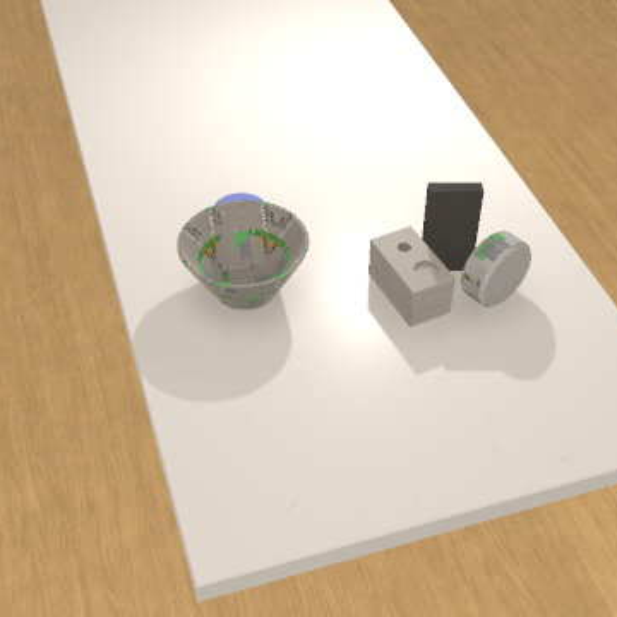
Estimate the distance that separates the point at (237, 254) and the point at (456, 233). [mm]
260mm
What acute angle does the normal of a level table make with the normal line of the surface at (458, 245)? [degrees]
90°
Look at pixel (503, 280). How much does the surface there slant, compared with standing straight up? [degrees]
0°
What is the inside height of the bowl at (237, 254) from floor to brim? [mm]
67mm
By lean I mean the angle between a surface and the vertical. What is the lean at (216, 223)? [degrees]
27°
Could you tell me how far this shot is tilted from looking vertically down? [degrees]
45°
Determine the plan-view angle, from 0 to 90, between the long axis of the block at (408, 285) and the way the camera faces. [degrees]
26°
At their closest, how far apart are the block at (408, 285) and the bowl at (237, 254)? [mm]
74mm
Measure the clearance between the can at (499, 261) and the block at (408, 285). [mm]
13mm
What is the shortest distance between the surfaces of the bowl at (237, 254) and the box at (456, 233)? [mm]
135mm
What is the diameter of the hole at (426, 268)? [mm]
27mm
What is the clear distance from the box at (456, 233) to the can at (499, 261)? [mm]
27mm
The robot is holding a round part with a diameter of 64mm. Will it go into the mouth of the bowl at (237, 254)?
yes
